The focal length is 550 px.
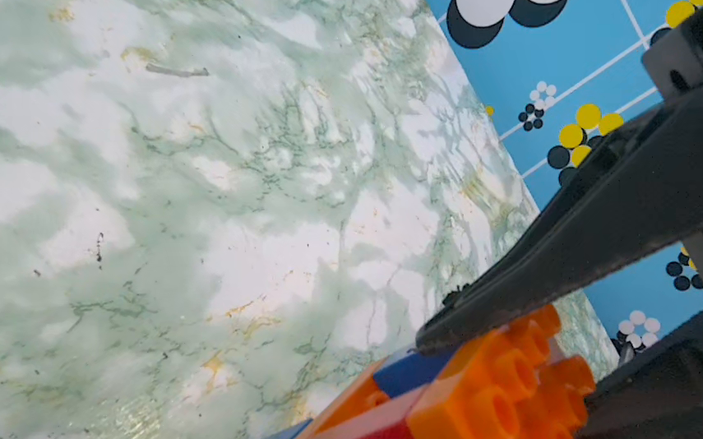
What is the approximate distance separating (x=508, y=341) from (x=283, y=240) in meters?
0.188

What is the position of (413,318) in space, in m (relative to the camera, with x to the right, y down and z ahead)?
(0.043, 0.062, 0.366)

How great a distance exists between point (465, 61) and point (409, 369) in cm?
69.0

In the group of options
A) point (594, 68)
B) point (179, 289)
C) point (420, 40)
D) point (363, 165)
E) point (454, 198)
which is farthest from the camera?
point (594, 68)

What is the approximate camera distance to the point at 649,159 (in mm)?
108

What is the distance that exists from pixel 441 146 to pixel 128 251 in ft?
1.222

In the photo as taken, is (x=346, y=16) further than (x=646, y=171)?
Yes

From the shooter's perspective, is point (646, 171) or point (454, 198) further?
point (454, 198)

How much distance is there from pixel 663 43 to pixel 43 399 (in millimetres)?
200

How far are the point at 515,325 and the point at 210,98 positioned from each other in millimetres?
229

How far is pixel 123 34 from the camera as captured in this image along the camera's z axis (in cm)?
28.0

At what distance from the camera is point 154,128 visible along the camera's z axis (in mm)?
267

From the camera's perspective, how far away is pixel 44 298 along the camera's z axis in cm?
19.0

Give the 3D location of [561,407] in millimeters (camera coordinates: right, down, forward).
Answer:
(46, 39, 120)

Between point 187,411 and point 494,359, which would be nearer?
point 494,359

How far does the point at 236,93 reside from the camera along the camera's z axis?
330mm

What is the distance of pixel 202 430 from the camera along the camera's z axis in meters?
0.211

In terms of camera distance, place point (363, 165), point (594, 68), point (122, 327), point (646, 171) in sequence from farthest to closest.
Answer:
point (594, 68)
point (363, 165)
point (122, 327)
point (646, 171)

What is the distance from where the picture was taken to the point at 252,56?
358 millimetres

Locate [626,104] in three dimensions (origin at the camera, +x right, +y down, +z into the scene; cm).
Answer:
(33.1, -12.7, 67.7)

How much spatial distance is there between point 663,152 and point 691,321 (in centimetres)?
7.5

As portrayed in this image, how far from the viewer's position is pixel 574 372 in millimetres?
130

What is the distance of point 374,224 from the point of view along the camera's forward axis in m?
0.382
